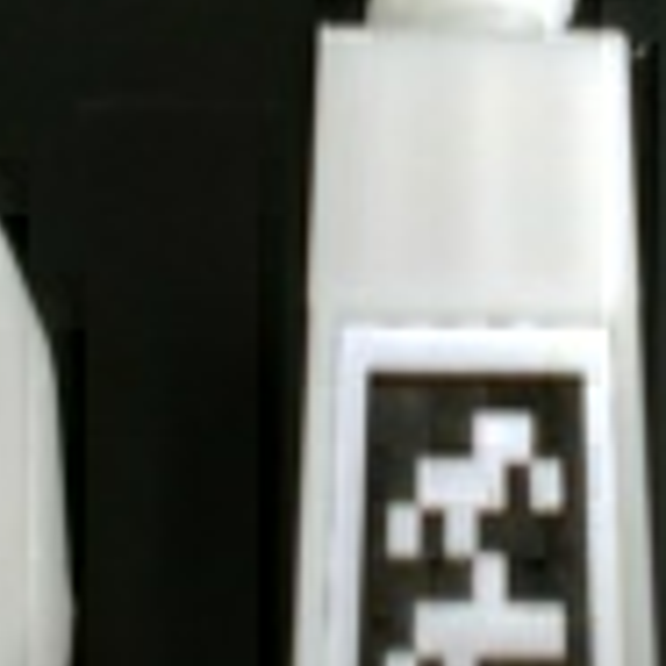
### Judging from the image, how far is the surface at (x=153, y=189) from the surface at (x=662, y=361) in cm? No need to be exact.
6 centimetres

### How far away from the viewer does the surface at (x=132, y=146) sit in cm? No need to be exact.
15 centimetres

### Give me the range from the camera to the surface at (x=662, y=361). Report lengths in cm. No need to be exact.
13 centimetres

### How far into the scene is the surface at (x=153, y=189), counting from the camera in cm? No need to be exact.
14 centimetres

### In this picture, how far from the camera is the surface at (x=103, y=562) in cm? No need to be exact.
13 centimetres

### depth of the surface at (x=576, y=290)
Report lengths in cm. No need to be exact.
10 centimetres

